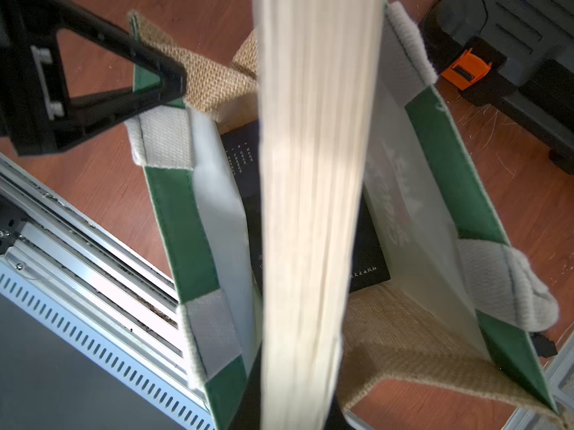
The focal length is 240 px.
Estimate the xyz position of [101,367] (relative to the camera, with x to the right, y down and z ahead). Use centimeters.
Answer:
(-28.2, 21.6, 37.6)

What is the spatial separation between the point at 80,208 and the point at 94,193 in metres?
0.031

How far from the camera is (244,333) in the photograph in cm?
16.4

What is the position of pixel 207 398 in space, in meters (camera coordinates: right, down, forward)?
(-0.042, 0.090, 0.128)

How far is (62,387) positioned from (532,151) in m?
0.767

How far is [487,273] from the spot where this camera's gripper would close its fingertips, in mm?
114

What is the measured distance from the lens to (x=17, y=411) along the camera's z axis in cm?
38.5

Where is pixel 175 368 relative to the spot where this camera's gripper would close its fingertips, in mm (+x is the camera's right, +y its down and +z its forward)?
(-171, 166, 274)

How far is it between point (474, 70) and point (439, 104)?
0.724 feet

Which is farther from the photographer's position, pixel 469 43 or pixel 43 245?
pixel 43 245

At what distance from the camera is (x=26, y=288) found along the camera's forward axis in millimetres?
376

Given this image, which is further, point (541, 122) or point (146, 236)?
point (146, 236)

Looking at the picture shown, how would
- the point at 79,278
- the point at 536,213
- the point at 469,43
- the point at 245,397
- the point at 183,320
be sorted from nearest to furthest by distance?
the point at 245,397 → the point at 183,320 → the point at 469,43 → the point at 536,213 → the point at 79,278

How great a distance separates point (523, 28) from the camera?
25.2 cm

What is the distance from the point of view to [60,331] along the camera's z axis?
0.376 m

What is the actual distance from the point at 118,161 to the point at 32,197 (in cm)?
14.4

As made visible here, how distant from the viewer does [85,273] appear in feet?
1.220

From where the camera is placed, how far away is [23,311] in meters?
0.378

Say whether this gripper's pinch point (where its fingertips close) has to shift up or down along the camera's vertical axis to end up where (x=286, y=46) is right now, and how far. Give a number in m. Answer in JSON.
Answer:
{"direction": "up", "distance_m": 0.079}

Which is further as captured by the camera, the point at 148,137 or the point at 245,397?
the point at 148,137

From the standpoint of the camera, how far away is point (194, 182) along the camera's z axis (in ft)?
0.556

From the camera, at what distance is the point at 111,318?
370mm

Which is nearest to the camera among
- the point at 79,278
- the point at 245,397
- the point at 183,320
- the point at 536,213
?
the point at 245,397

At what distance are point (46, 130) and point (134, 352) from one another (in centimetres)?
35.8

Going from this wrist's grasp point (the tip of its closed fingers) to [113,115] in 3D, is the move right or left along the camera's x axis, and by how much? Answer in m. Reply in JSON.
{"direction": "left", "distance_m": 0.103}

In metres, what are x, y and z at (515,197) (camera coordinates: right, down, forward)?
(0.325, -0.023, 0.335)

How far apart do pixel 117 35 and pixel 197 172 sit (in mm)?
78
